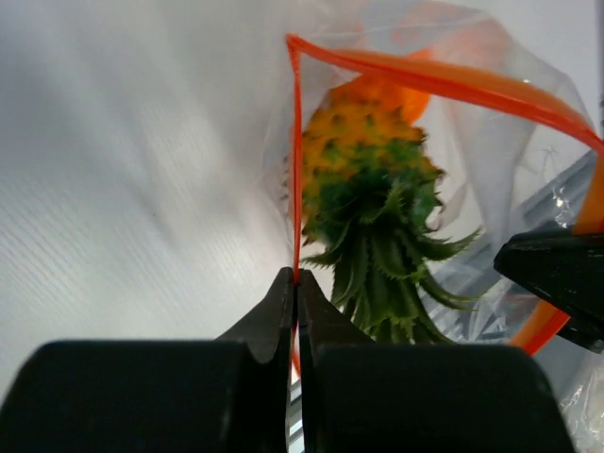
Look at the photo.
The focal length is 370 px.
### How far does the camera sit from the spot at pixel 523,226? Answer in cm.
47.1 cm

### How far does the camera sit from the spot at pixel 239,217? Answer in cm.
29.0 cm

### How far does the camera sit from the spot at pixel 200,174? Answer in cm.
26.9 cm

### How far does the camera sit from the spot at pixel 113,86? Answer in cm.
23.2 cm

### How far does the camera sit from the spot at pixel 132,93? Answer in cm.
23.7 cm

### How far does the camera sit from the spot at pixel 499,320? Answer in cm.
46.8 cm

